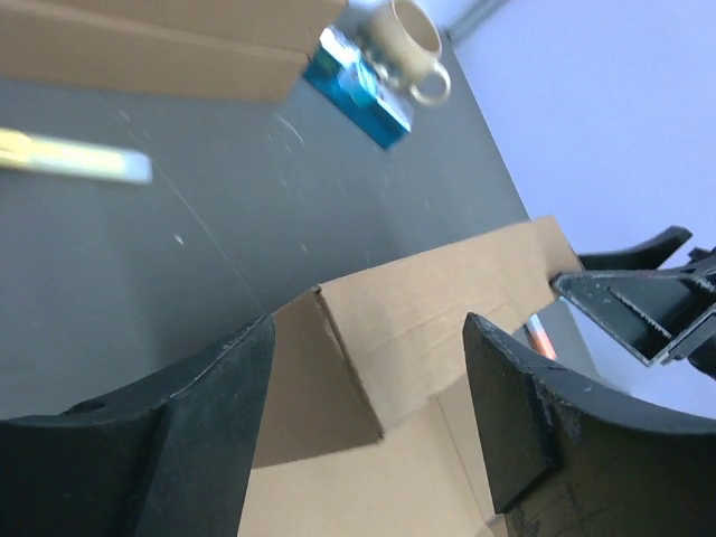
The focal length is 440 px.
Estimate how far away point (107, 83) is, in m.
0.329
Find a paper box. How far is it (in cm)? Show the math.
Location: (369, 341)
Opposite edges: (386, 265), (428, 401)
Apparent span = √((428 - 386)² + (401 - 265)²) = 142 px
True span ≈ 6.1 cm
Distance from the camera = focal length × true span / apparent span = 440 × 6.1 / 142 = 18.9 cm
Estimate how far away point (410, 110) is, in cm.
53.6
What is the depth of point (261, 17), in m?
0.340
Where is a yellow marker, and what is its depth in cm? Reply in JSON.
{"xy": [24, 151], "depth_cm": 27.2}
